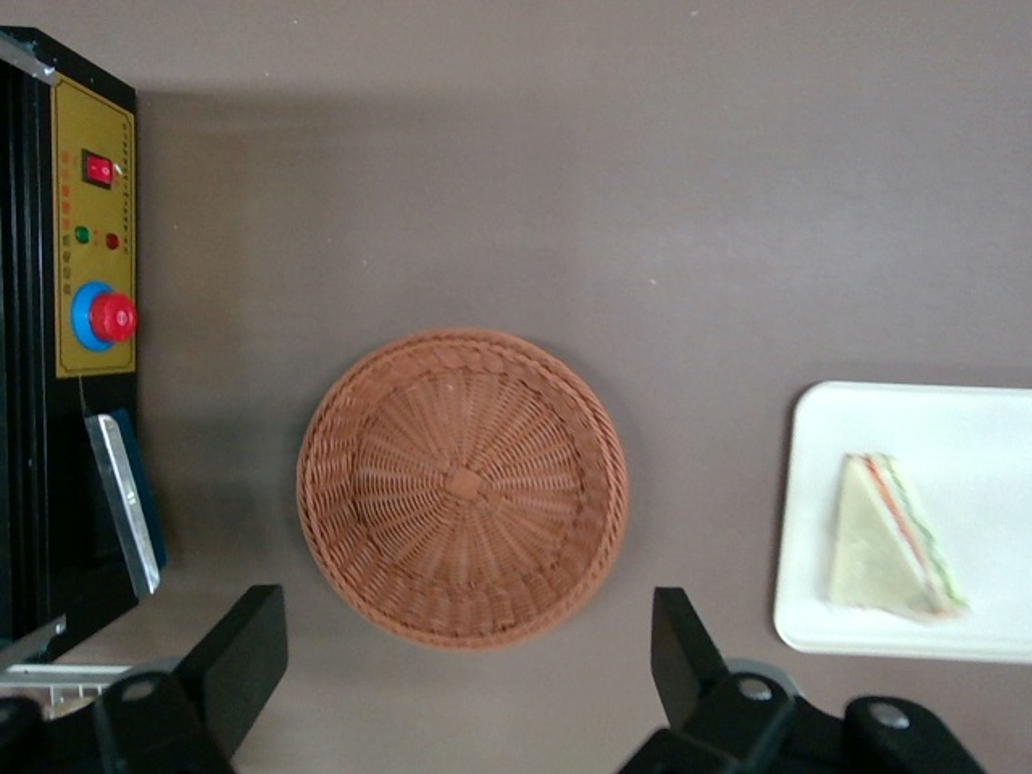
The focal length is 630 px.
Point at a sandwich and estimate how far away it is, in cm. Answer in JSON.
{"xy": [889, 539], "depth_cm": 59.7}
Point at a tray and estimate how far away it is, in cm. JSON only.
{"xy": [968, 434], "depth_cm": 58.1}
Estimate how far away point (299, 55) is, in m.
0.560
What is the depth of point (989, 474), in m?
0.586
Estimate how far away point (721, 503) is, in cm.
60.1
